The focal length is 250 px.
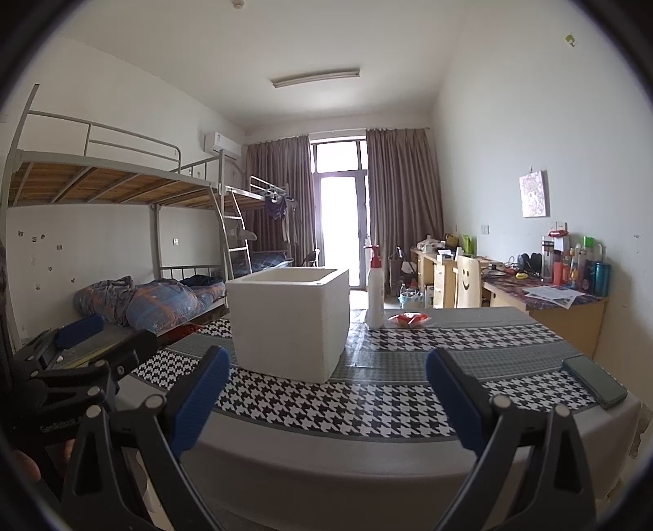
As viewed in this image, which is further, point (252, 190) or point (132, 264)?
point (252, 190)

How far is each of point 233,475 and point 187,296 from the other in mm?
1505

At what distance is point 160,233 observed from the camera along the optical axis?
2.40m

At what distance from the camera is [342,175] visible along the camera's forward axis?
4.01m

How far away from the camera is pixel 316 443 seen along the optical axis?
0.24 metres

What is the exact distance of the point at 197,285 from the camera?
77.00 inches

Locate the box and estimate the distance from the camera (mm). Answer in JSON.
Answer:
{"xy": [287, 322], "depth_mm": 359}

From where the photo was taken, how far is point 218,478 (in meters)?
0.22

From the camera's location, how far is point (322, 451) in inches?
8.91

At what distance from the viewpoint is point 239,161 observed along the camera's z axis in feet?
12.96

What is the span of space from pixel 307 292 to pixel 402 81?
3.68 metres

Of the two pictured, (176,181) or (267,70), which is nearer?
(176,181)

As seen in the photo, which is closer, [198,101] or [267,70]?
[267,70]

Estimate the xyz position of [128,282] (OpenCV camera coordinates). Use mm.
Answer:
(-1771, 33, 1716)

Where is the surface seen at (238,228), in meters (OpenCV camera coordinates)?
(-0.869, -0.493, 2.303)

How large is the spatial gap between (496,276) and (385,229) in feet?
9.29

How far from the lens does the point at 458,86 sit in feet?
6.36

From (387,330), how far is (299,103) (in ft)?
12.97
